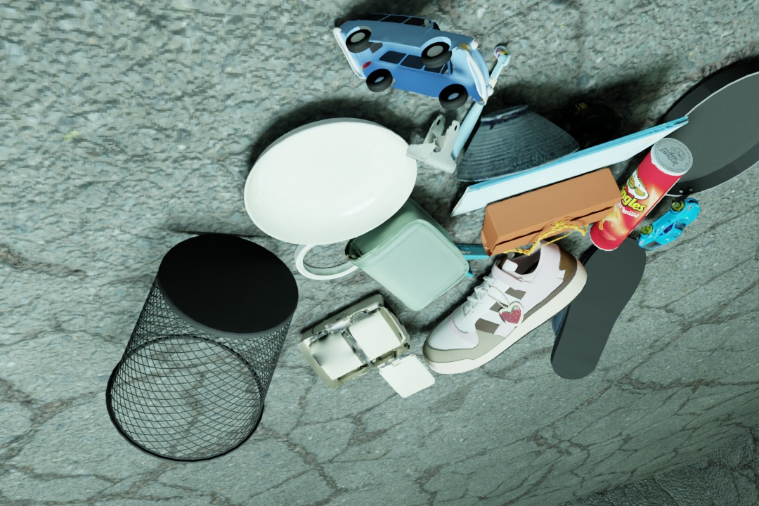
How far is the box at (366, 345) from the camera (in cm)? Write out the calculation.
Edges: (351, 305), (405, 397)
Real size parallel to the image plane ≈ 15.9 cm
Size in the image = √((405 - 351)² + (397 - 305)²) = 107 px
Focal length ≈ 640 px
Depth = focal length · real size / size in the image = 640 · 15.9 / 107 = 95.1 cm
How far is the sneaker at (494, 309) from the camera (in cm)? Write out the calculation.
Edges: (425, 361), (573, 256)
Real size parallel to the image plane ≈ 27.7 cm
Size in the image = √((573 - 425)² + (361 - 256)²) = 181 px
Depth = focal length · real size / size in the image = 640 · 27.7 / 181 = 97.9 cm
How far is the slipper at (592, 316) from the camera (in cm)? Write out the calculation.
Edges: (629, 238), (559, 376)
Real size parallel to the image plane ≈ 26.1 cm
Size in the image = √((629 - 559)² + (376 - 238)²) = 155 px
Depth = focal length · real size / size in the image = 640 · 26.1 / 155 = 107.8 cm
